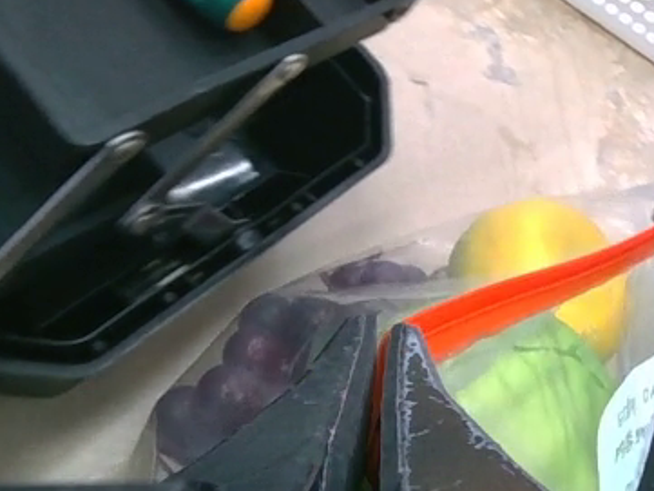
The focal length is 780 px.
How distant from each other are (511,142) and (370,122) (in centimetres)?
20.7

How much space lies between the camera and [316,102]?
390 mm

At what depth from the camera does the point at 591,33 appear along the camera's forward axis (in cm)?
64.5

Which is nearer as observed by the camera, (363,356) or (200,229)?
(363,356)

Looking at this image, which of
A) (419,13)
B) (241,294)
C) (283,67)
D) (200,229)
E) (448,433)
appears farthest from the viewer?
(419,13)

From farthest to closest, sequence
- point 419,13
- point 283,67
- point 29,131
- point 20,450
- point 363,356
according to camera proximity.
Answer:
point 419,13 > point 20,450 > point 283,67 > point 29,131 > point 363,356

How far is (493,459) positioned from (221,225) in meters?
0.232

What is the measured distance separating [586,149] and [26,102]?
465 millimetres

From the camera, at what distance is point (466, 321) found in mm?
160

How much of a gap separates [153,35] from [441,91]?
32.6 centimetres

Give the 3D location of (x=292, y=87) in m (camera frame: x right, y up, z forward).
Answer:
(-0.016, 0.080, 0.397)

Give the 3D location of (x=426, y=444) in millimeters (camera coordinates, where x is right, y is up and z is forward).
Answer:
(11, -22, 89)

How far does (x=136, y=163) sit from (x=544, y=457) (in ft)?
0.492

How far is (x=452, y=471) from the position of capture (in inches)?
3.17

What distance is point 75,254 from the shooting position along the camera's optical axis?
0.256m

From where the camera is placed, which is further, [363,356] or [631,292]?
[631,292]

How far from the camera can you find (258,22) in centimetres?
26.5

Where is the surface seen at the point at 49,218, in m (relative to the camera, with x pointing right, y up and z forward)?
(-0.070, 0.007, 0.208)

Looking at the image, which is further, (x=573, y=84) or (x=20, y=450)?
(x=573, y=84)

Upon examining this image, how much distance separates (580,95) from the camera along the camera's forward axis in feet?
1.976

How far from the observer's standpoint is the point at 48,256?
24.2 cm

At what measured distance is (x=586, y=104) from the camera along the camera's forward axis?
0.599 m

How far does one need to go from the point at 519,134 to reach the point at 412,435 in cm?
49.1
